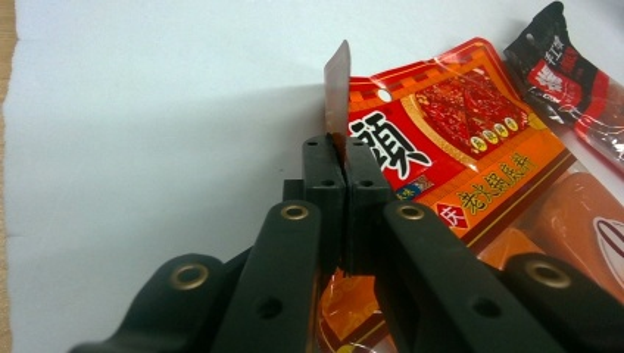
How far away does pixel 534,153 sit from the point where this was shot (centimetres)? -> The depth is 16.4 centimetres.
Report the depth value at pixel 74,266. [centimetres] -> Roughly 8.0 centimetres from the viewpoint.
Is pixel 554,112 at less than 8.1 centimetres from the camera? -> no
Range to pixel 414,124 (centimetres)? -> 14.8 centimetres.
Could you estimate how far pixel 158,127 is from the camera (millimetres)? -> I'd say 104 millimetres.
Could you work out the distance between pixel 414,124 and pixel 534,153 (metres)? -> They're about 0.070 metres apart.
